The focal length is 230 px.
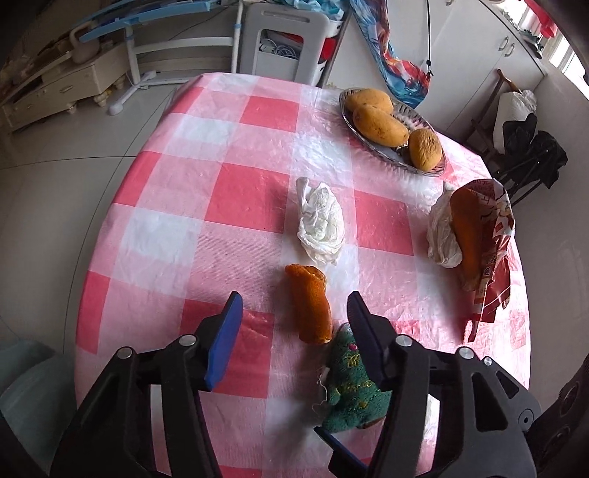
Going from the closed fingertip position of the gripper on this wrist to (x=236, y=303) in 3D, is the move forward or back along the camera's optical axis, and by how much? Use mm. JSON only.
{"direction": "back", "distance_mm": 24}

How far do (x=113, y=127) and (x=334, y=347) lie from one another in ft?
3.800

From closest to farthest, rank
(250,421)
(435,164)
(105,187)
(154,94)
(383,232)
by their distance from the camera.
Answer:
(250,421), (383,232), (435,164), (105,187), (154,94)

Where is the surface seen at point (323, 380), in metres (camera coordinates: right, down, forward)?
(0.019, 0.086, 0.118)

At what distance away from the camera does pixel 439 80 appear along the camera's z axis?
2.423ft

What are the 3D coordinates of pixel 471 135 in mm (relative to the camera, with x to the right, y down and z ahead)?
(1058, -614, 928)

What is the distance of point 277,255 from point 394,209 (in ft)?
0.385

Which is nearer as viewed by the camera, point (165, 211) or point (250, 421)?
point (250, 421)

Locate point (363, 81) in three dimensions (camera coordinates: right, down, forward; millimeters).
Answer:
(337, -755, 858)

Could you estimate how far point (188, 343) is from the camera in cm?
7.2

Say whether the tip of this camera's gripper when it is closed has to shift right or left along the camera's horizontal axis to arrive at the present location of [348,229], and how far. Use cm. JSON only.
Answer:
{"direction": "right", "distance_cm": 4.3}

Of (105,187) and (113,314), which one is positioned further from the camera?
(105,187)

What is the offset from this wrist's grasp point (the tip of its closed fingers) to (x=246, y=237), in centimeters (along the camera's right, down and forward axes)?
(-3.0, -3.6, 1.9)

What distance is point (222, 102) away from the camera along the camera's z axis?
0.203 meters

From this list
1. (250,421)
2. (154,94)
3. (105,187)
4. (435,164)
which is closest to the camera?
(250,421)

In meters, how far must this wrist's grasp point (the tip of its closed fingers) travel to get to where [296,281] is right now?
0.010

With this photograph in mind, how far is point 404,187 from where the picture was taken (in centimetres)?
20.6

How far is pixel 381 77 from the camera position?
80.3cm

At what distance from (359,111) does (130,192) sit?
224mm

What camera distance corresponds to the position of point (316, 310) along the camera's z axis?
12.0 cm

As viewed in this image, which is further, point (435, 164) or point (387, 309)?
point (435, 164)

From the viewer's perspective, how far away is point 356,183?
0.192 meters

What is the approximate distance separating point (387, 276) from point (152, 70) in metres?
1.557

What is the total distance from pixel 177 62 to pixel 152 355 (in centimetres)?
146.7

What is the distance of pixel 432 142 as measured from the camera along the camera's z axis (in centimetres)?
20.8

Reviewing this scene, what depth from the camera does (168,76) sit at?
0.874 meters

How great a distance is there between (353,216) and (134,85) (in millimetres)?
1374
